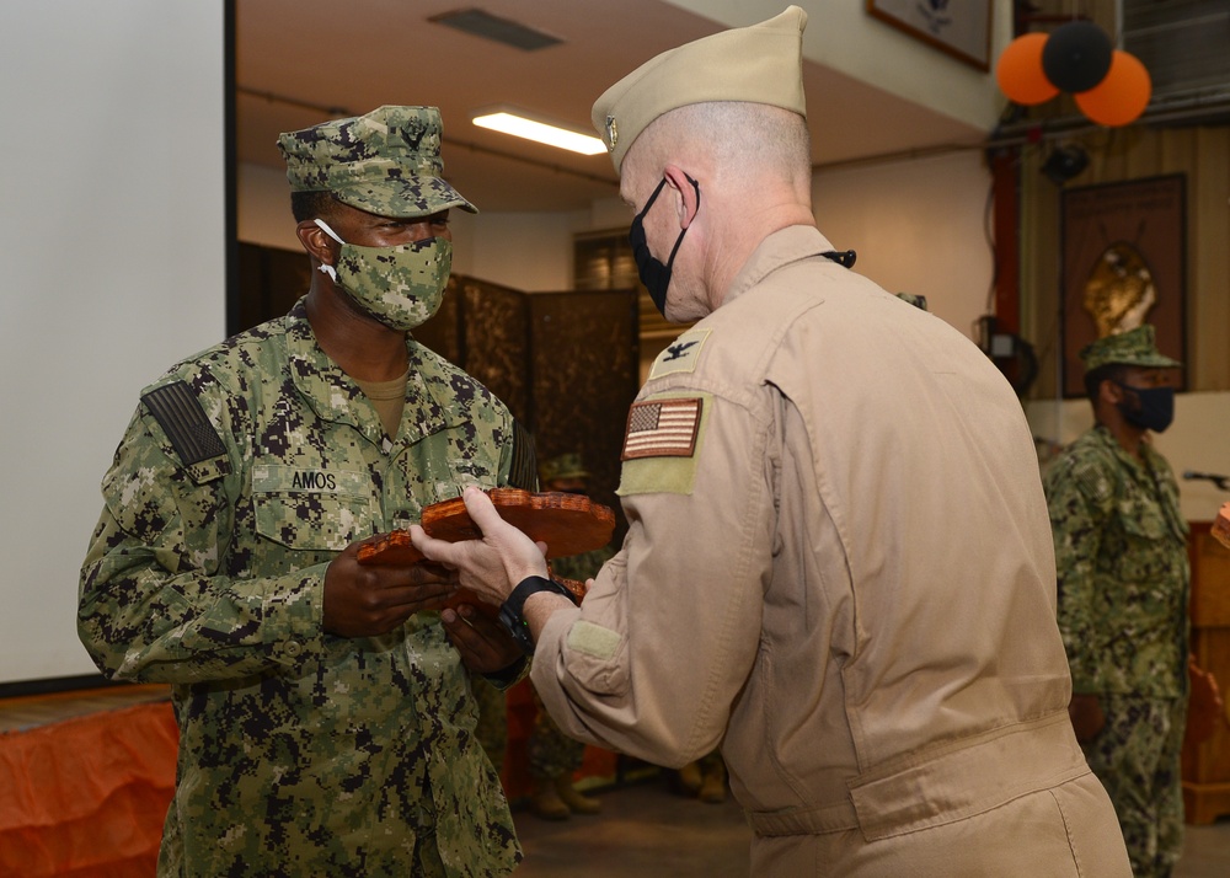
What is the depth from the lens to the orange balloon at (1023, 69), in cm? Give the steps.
Edge pixels: (1030, 33), (1029, 106)
Real span across the line of sight ≈ 32.7 cm
Span in pixels = √((1030 − 1029)² + (106 − 33)²) = 73 px
Focal length ≈ 1180 px
Depth = focal length × real span / span in pixels = 1180 × 32.7 / 73 = 528.6 cm
